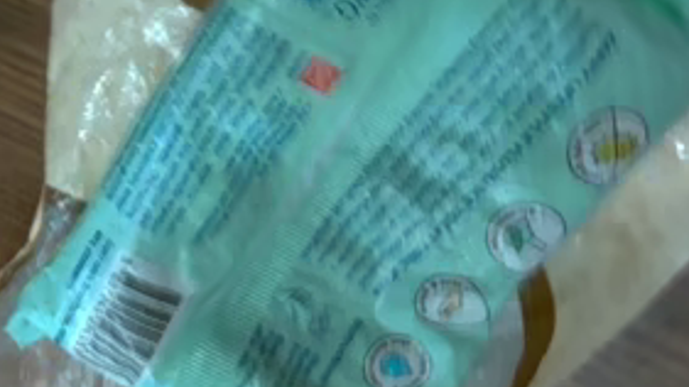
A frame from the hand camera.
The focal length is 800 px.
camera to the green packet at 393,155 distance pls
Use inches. Seen from the camera, the green packet at 393,155 lies at a depth of 5.3 in.
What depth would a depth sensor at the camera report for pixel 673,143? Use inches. From the viewpoint of this photo, pixel 673,143 is 6.0 in away.
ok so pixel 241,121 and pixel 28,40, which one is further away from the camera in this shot Between pixel 241,121 and pixel 28,40, the object deeper in the scene is pixel 28,40.
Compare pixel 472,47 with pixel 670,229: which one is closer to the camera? Checking pixel 472,47 against pixel 670,229, the one with less depth is pixel 472,47.
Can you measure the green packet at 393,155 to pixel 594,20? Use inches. The straight-line distance between the green packet at 393,155 and pixel 594,20 is 1.4 in.
